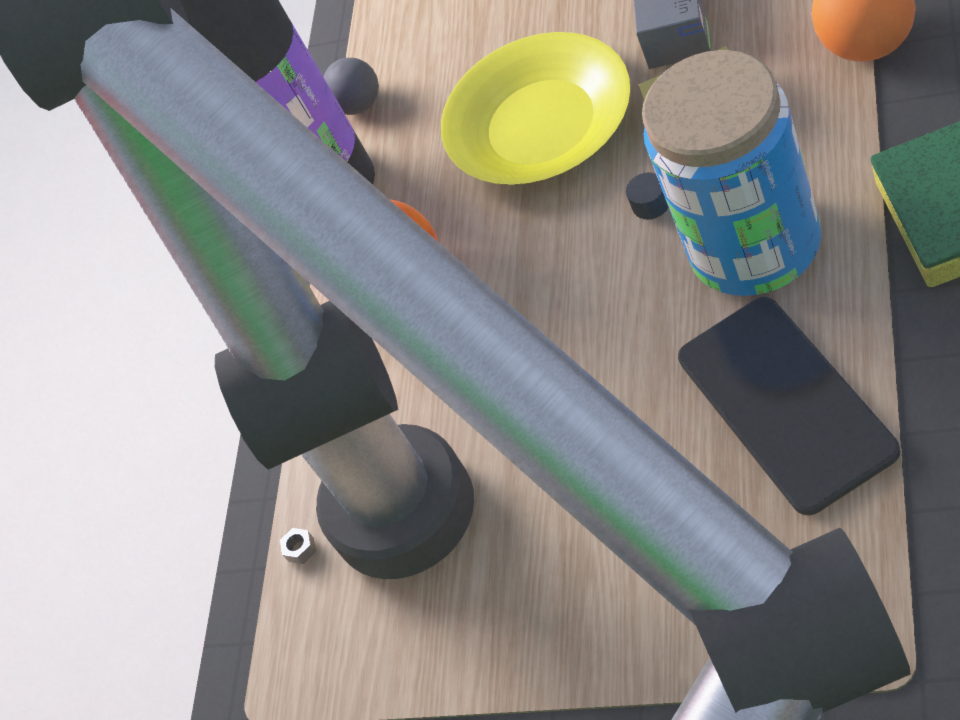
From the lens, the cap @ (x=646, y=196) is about 115 centimeters away.
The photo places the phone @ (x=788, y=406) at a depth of 104 centimeters.
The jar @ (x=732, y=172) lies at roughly 100 centimeters from the camera.
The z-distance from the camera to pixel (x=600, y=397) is 79 centimeters.
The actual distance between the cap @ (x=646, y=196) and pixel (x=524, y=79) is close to 17 centimeters.
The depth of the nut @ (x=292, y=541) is 110 centimeters.
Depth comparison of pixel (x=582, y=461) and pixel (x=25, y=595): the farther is pixel (x=25, y=595).
